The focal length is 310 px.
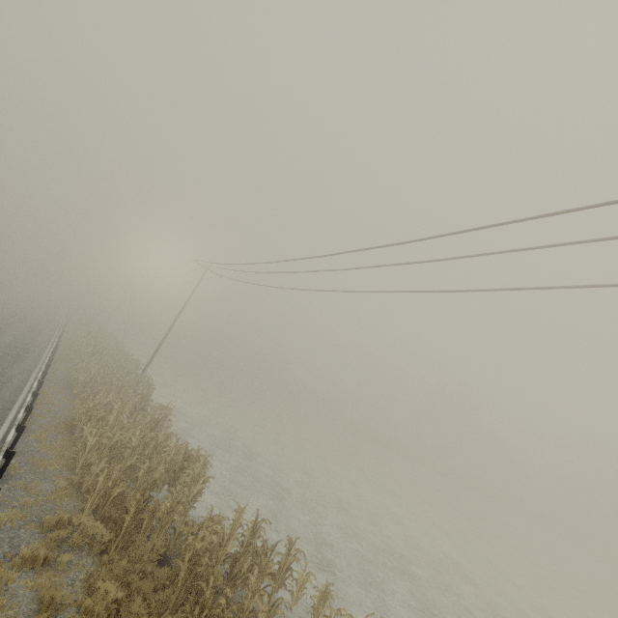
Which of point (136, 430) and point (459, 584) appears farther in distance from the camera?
point (459, 584)

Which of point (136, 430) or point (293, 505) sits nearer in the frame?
point (136, 430)

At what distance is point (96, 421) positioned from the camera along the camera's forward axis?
14.6m

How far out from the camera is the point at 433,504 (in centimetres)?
3322

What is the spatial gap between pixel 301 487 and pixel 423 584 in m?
8.41

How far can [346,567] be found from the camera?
43.2ft

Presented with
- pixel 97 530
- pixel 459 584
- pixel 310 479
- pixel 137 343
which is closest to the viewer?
pixel 97 530

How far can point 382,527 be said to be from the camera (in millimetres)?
19609

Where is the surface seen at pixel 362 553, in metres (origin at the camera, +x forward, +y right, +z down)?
(14.98, 2.60, 11.87)

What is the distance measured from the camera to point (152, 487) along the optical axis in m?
12.3

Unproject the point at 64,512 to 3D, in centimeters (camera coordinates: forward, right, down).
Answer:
(837, -663, 550)

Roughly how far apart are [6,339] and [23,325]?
865 cm

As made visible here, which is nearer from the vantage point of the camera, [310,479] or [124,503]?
[124,503]

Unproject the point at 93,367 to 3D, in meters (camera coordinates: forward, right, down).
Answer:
(21.50, -15.02, 4.06)

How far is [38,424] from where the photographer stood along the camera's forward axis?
1327cm

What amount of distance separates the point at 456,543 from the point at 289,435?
62.3 ft

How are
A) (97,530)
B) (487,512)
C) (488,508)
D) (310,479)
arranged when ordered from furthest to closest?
(488,508) → (487,512) → (310,479) → (97,530)
